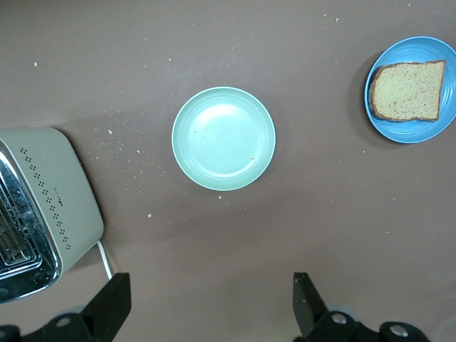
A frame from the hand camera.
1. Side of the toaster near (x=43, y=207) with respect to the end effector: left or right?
Left
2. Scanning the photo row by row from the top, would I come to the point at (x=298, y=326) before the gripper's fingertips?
No
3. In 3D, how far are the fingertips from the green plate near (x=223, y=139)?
15.9 inches
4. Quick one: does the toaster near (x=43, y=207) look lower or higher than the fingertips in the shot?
Higher
